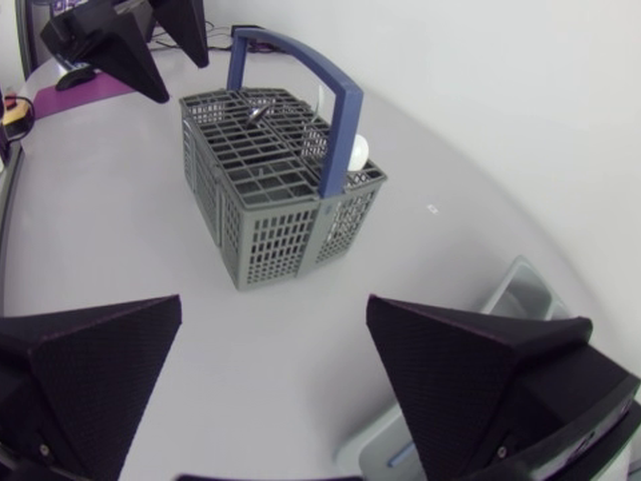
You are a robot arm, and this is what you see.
Query: Please tell me the depth of the spot at column 190, row 336 as seen from the camera. Report lengths in mm. Number only.
Result: 253
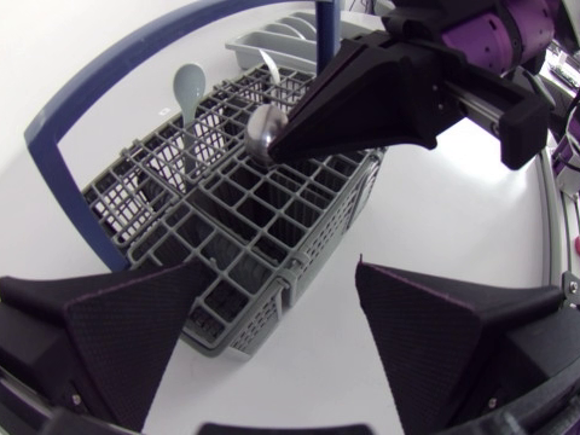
Query: Please tell me the depth of the spot at column 363, row 328 as seen from the camera. Report lengths in mm. Number only.
Result: 225
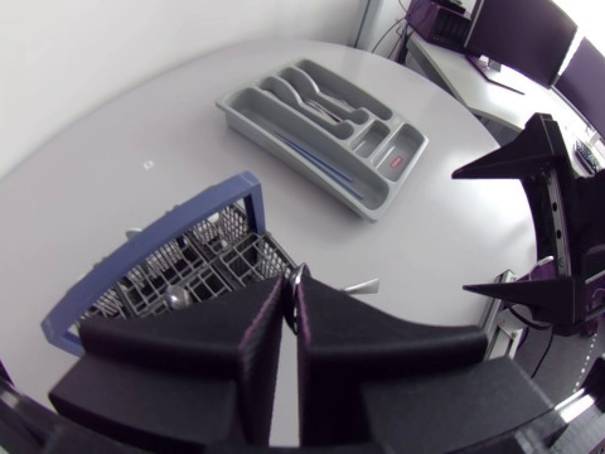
Query: Please tell me the depth of the spot at column 348, row 131 as seen from the camera. Report lengths in mm. Number only.
Result: 516
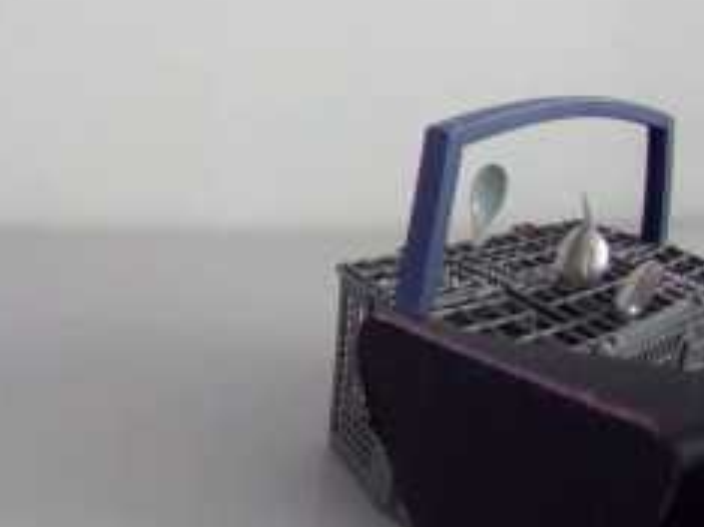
Query: Please tell me the depth of the spot at column 196, row 384 as seen from the camera. Report lengths in mm. Number only.
Result: 475
